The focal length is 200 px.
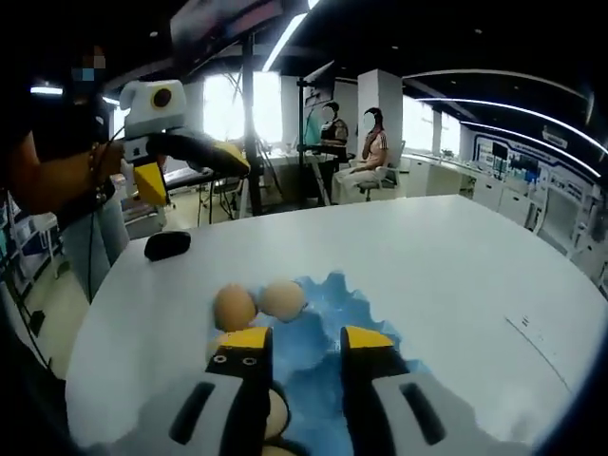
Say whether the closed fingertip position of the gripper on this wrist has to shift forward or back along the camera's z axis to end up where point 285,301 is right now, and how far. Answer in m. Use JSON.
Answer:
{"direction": "forward", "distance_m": 0.031}

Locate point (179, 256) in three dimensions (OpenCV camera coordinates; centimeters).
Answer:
(-22.3, 4.0, 29.6)

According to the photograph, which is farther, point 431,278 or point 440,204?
point 440,204

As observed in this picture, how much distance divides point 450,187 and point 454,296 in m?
3.361

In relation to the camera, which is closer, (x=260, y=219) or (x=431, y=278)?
(x=431, y=278)

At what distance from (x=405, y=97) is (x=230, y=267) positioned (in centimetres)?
600.9

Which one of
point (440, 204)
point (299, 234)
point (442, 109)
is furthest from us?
point (442, 109)

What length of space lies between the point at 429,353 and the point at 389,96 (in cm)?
451.3

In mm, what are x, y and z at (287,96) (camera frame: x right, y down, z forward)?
(-422, -2953, 3572)

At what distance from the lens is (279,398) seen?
0.283ft

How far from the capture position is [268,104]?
351.7 centimetres

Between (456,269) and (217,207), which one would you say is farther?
(217,207)

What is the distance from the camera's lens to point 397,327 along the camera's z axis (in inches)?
6.94

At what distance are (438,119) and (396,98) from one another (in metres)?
2.710

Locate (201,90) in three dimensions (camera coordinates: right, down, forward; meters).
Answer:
(-2.194, -2.976, 2.947)

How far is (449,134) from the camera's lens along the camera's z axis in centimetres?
471.8

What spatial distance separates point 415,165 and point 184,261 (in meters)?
3.120

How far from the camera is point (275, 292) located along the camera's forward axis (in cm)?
16.5

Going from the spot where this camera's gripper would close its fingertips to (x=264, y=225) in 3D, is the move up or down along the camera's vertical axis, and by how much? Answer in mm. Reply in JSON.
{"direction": "up", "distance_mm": 70}

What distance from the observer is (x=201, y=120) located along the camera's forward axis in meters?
3.265

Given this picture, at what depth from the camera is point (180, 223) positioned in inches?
88.42

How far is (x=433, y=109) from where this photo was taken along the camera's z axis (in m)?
4.343

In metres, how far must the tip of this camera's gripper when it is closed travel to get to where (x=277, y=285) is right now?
0.058

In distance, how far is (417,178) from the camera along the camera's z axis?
257.9 cm

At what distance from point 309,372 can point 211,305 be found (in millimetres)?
148

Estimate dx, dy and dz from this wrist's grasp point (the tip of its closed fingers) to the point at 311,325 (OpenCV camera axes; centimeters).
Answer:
(-0.8, 2.0, 2.3)

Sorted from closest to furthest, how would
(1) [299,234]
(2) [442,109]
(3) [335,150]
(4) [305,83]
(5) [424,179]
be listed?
(1) [299,234] < (4) [305,83] < (3) [335,150] < (5) [424,179] < (2) [442,109]
